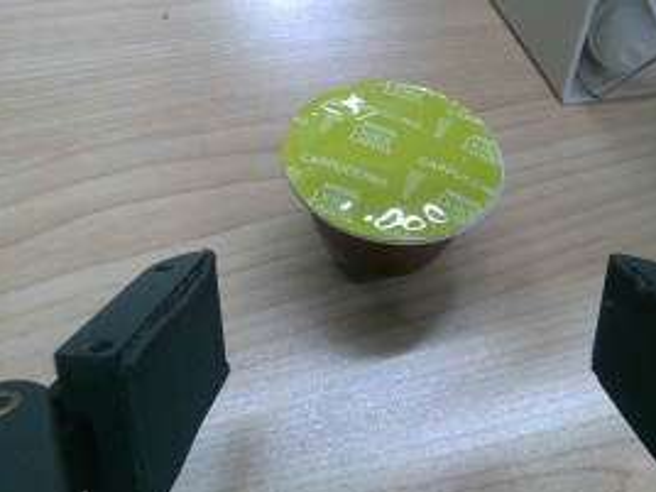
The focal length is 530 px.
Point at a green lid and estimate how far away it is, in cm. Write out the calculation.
Position in the image: (392, 160)
Opposite edges: (285, 161), (500, 161)
Apparent size = 500 − 285 = 215 px
Real size ≈ 5.3 cm
Depth = focal length × real size ÷ apparent size = 530 × 5.3 ÷ 215 = 13.1 cm
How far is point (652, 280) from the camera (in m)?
0.087
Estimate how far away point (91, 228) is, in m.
0.154
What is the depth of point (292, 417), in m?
0.131
